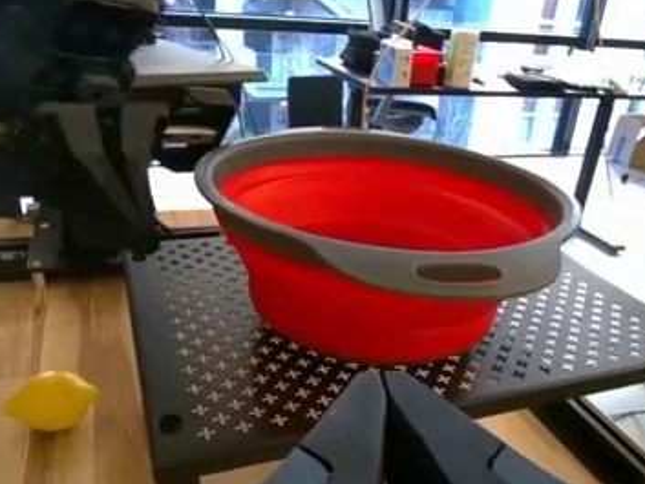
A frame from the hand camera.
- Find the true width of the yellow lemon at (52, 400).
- 5 cm
